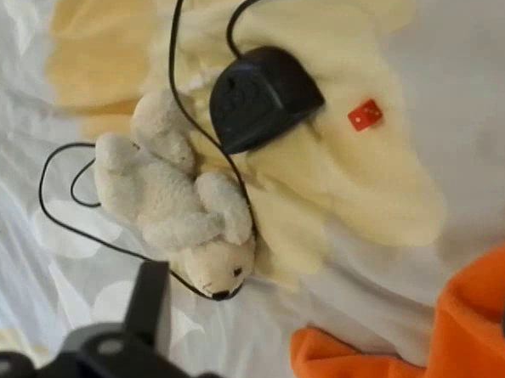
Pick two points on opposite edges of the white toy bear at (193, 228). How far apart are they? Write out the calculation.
True size ≈ 16.3 cm
Endpoints: (128, 137), (237, 288)
Size in pixels = sqrt((237 - 128)^2 + (288 - 137)^2) = 186 px
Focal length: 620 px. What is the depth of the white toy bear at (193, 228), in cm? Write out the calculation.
Distance from the camera = focal length * true size / size in pixels = 620 * 16.3 / 186 = 54.3 cm
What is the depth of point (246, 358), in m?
0.63
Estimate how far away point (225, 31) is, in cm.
50.3
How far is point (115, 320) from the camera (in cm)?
77.3
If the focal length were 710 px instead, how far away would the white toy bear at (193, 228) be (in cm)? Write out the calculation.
Distance from the camera = focal length * true size / size in pixels = 710 * 16.3 / 186 = 62.2 cm
